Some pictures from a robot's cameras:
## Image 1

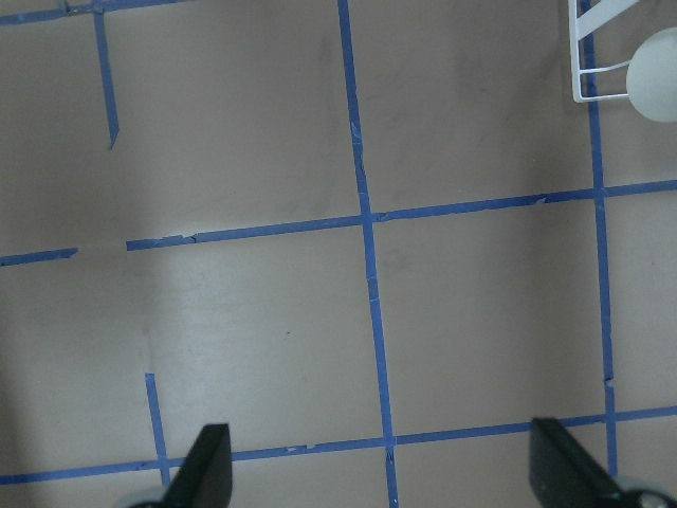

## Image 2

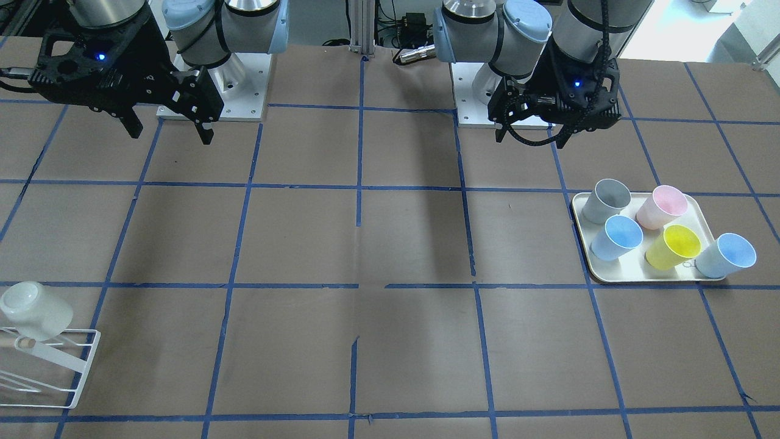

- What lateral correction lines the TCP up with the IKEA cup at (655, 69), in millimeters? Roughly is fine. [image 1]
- The lateral shift required before the jaws line up with the IKEA cup at (655, 69) is 233 millimetres to the right.
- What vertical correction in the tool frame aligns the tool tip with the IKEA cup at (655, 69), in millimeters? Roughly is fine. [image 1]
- From the hand camera's perspective, the IKEA cup at (655, 69) is offset from the gripper centerline by 176 millimetres up.
